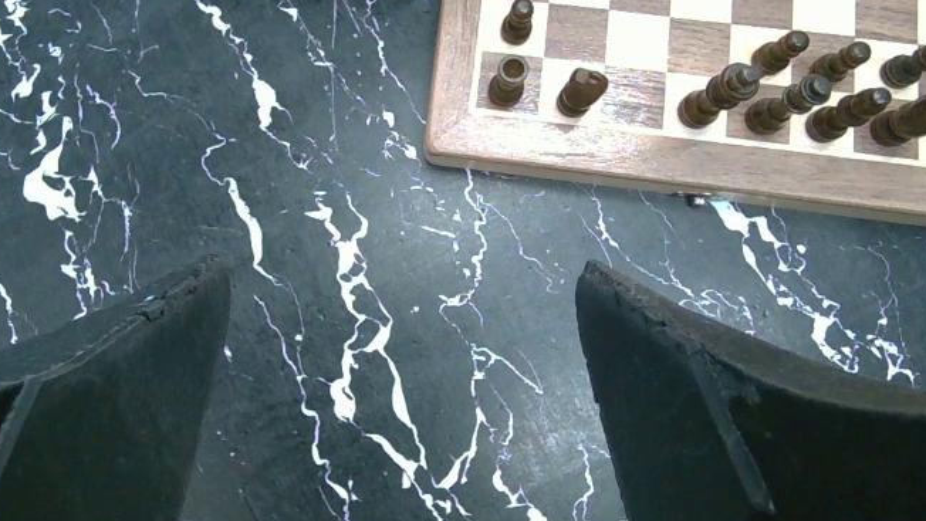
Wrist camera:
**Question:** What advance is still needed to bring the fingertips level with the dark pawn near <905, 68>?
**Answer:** around 6.0 in

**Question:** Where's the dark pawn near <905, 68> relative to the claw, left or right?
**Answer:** right

